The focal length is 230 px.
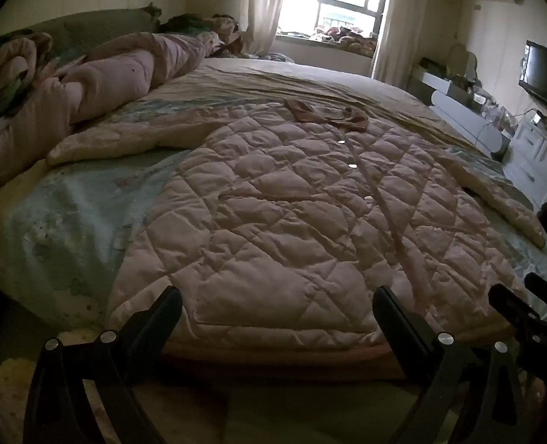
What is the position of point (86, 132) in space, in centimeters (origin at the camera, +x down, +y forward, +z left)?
(-23.6, 42.4, 48.8)

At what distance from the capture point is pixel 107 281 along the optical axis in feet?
0.633

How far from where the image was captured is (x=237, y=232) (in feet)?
0.706

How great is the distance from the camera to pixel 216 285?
0.546 ft

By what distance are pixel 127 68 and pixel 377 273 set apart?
92.9 cm

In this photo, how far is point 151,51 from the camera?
68.2 centimetres

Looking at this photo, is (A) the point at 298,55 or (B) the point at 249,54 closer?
(B) the point at 249,54

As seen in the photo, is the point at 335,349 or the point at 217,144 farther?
the point at 217,144

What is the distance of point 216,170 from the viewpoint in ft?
1.000

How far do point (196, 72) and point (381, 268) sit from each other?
4.364 feet

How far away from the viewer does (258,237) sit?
213 millimetres

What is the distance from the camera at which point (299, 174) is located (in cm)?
32.7

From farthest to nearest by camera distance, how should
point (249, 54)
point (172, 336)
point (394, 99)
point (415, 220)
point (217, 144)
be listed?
point (249, 54) → point (394, 99) → point (217, 144) → point (415, 220) → point (172, 336)

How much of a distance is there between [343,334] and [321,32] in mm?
3330

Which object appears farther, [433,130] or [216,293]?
[433,130]

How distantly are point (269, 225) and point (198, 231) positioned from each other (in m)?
0.069

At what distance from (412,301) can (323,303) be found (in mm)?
102

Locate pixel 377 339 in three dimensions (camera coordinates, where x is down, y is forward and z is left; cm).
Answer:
(9.5, 15.6, -8.4)

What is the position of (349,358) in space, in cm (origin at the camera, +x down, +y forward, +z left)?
(10.1, 14.5, -5.6)

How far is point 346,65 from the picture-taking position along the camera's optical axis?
7.597ft

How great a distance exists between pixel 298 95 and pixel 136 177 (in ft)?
2.121

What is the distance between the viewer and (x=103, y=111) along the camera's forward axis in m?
0.570

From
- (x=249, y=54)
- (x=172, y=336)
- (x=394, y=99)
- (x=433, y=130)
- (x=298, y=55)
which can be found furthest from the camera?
(x=298, y=55)
